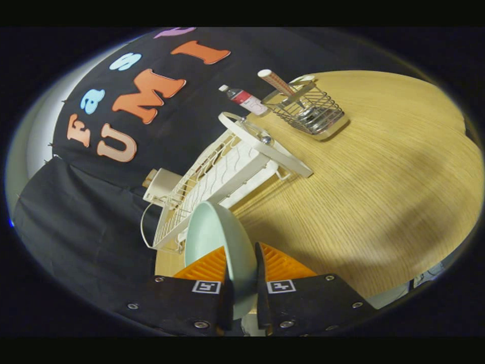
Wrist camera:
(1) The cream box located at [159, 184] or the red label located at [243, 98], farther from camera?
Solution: cream box
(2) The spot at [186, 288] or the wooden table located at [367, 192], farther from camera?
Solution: wooden table located at [367, 192]
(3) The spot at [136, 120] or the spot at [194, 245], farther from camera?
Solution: spot at [136, 120]
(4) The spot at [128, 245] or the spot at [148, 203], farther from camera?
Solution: spot at [148, 203]
